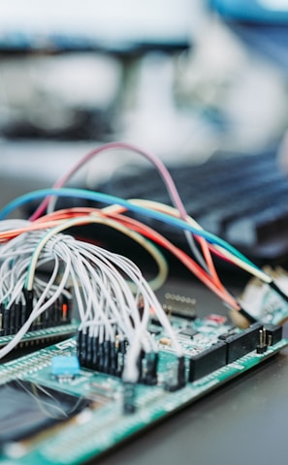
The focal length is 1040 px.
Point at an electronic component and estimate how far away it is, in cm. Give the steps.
Location: (208, 360)
Opposite edges: (189, 375), (225, 347)
Apparent span = sqrt((225 - 189)^2 + (375 - 347)^2) = 46 px
Physical span ≈ 1.4 cm
Depth = focal length * physical span / apparent span = 1040 * 1.4 / 46 = 31.7 cm
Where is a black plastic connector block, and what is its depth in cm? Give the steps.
Location: (242, 342)
Opposite edges: (226, 360), (262, 325)
Apparent span = sqrt((262 - 226)^2 + (360 - 325)^2) = 50 px
Physical span ≈ 1.6 cm
Depth = focal length * physical span / apparent span = 1040 * 1.6 / 50 = 33.3 cm
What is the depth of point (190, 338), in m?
0.349
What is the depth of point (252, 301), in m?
0.385
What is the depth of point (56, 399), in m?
0.296
